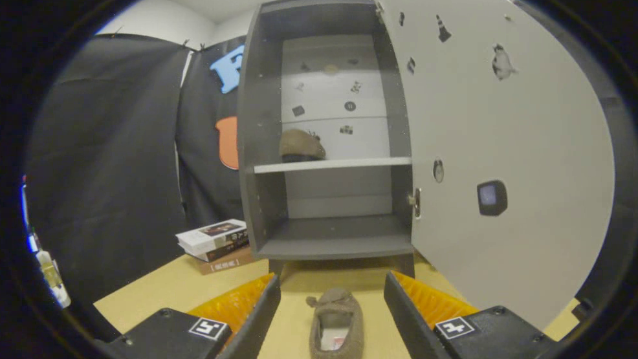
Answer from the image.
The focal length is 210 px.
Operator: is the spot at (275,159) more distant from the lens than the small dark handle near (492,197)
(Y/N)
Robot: Y
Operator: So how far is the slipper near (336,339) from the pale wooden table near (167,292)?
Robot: 47.7 centimeters
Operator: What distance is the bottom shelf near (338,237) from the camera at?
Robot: 46.9 centimeters
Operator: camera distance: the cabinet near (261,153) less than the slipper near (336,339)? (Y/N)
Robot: N
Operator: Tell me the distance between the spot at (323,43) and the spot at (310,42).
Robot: 5.2 centimeters
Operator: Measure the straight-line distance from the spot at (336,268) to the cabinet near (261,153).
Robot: 40.6 centimeters
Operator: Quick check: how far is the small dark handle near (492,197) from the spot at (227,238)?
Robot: 66.8 centimeters
